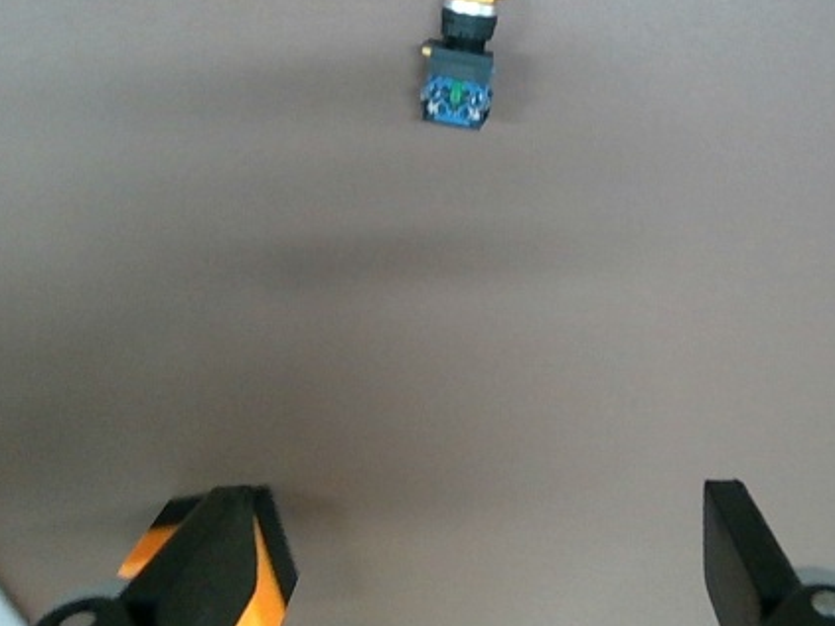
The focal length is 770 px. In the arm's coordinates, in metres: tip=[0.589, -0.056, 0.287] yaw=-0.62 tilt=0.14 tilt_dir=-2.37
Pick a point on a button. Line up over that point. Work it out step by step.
Button: at (462, 58)
Spot straight below the gripper: (518, 196)
Gap right in the picture ≈ -0.028 m
Gap up in the picture ≈ 0.080 m
Picture right, in the arm's axes = (cos(yaw), sin(yaw)) = (cos(-0.62), sin(-0.62)) = (0.814, -0.581)
Picture up, in the arm's axes = (-sin(yaw), cos(yaw)) = (0.581, 0.814)
Move = gap right · picture right + gap up · picture up = -0.028 · (0.814, -0.581) + 0.080 · (0.581, 0.814) = (0.024, 0.081) m
New position = tip + move = (0.589, -0.056) + (0.024, 0.081) = (0.613, 0.025) m
Distance to move = √(0.024² + 0.081²) = 0.084 m
Lined up before the move (within 0.02 m)? 0.084 ≥ 0.02, so no
